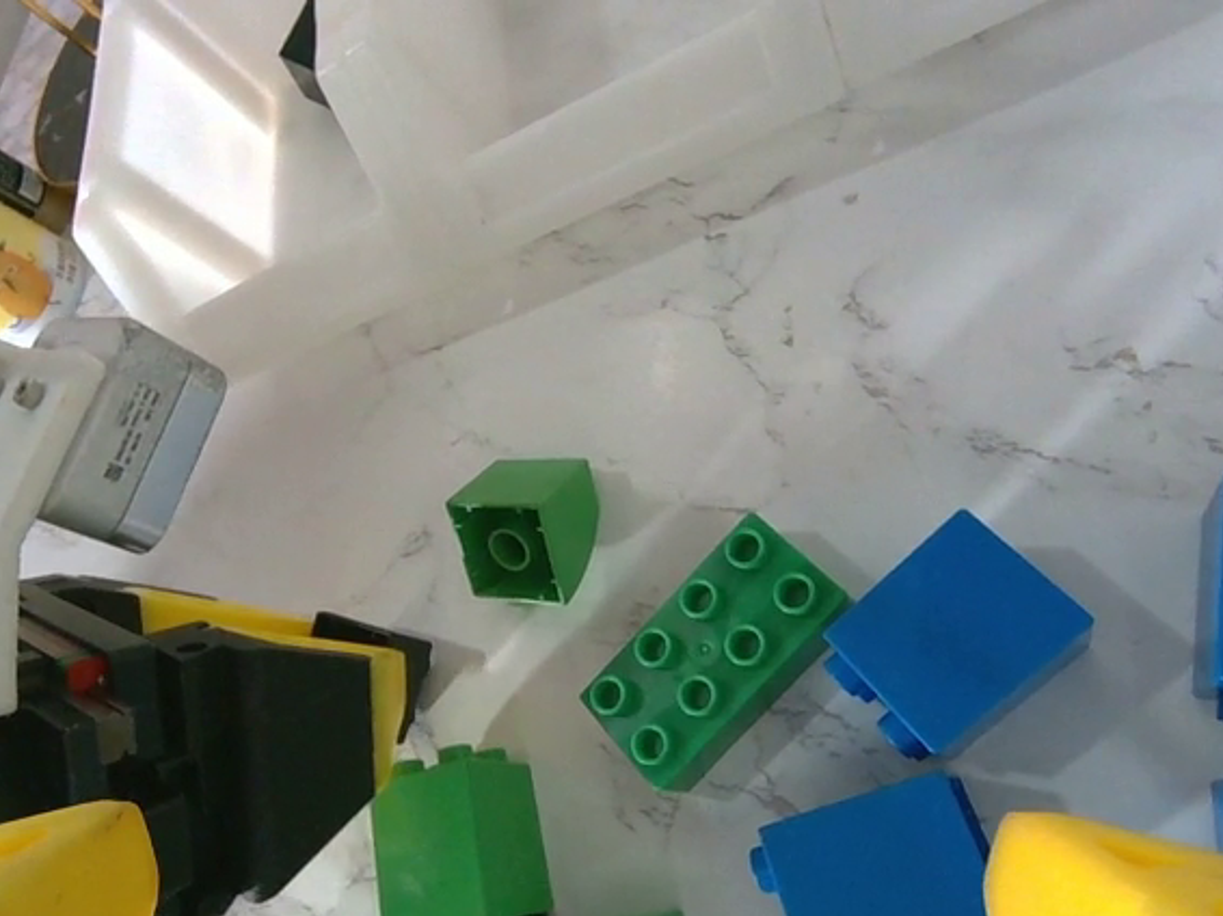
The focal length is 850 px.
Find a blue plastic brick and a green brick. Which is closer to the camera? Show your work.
Blue plastic brick: pixel (962, 631), depth ≈ 16.4 cm
Green brick: pixel (727, 647), depth ≈ 19.3 cm
Comparison: 16.4 < 19.3
Closer to the camera: blue plastic brick
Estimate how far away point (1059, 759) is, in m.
0.177
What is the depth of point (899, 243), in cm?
22.6
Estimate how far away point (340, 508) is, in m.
0.300
